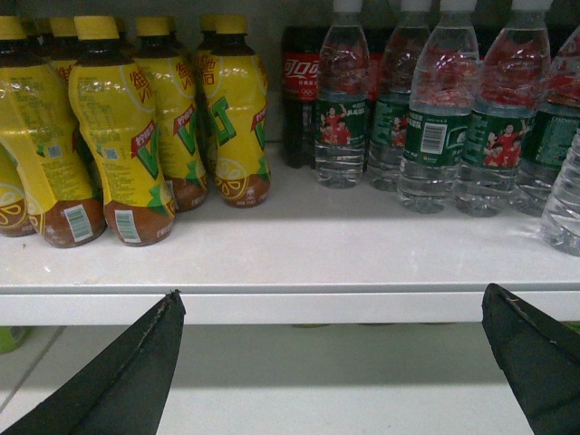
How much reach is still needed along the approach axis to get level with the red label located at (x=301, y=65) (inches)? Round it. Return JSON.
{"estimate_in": 17}
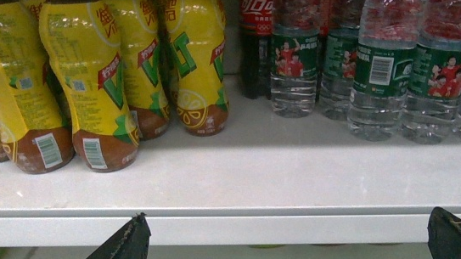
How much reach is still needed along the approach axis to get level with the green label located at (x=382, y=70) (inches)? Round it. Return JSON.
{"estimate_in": 12}
